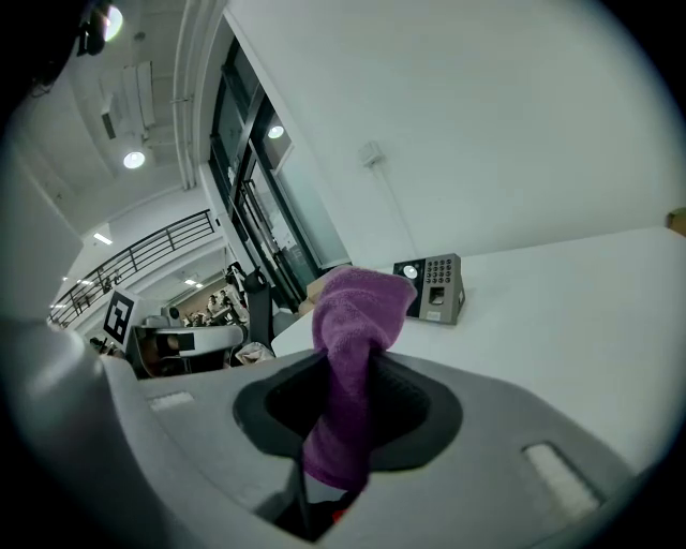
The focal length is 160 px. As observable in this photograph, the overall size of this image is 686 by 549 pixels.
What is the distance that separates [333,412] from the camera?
0.087 metres

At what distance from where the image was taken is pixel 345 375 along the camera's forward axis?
0.088 metres

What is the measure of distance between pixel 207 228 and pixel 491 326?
5.624 meters

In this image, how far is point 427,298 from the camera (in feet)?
0.945

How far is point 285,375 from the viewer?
6.5 cm

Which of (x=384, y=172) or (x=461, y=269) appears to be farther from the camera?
(x=384, y=172)

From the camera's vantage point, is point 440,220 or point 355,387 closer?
point 355,387

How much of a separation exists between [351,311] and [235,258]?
453.5cm

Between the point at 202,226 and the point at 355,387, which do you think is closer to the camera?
the point at 355,387

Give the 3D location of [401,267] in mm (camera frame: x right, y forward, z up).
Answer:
(131, 369, 11)

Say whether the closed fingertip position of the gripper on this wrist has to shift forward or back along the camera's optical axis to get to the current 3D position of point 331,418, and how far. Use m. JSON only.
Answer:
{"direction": "back", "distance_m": 0.020}

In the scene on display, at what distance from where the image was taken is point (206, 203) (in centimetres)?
367.7

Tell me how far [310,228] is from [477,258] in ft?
5.016

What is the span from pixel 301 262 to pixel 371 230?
4.650 feet

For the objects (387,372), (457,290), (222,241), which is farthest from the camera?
(222,241)

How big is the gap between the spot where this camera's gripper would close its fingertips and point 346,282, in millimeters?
47

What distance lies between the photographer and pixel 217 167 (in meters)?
2.914

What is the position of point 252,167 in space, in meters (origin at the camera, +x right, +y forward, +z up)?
(-1.270, 1.810, 1.422)

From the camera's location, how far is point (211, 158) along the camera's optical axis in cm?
289.0

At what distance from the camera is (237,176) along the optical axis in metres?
1.990

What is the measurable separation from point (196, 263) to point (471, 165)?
5710 mm

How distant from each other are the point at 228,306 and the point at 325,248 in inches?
141.01

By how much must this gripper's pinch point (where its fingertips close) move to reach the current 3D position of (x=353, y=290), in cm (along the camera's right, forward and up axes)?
(1.2, 0.0, 4.1)

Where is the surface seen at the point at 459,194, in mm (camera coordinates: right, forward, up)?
(381, 449, 260)

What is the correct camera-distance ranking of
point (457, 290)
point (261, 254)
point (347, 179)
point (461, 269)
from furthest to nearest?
point (261, 254) > point (347, 179) > point (461, 269) > point (457, 290)

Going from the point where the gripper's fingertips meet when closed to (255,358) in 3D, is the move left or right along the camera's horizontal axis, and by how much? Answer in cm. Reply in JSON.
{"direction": "left", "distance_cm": 61.1}

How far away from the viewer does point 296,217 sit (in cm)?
170.9
